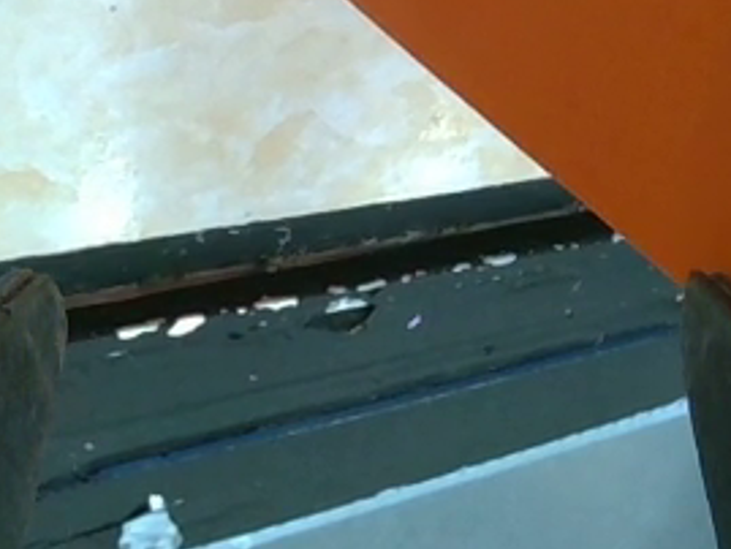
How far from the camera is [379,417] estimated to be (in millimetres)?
459

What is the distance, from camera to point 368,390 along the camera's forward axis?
0.451 meters

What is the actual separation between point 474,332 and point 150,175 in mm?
172

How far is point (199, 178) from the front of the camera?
34.3 cm

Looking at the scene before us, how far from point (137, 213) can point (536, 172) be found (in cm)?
15.2

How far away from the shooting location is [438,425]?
19.04 inches

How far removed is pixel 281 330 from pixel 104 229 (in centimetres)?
8.6

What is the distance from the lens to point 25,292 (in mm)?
133

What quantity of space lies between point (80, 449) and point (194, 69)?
142mm

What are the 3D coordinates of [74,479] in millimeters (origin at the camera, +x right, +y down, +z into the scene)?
(-96, 67, 398)

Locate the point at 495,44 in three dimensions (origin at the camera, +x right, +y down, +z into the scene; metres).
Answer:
(0.020, -0.035, 0.177)

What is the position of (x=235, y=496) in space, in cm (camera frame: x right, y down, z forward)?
(-4.8, 8.1, 44.6)

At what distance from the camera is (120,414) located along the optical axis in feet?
1.280

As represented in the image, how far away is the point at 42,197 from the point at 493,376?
0.225 meters

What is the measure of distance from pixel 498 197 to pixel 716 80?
11.14 inches

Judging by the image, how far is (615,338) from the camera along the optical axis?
1.691 feet

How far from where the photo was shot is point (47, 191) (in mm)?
320

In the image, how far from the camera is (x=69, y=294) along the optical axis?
35.4 centimetres
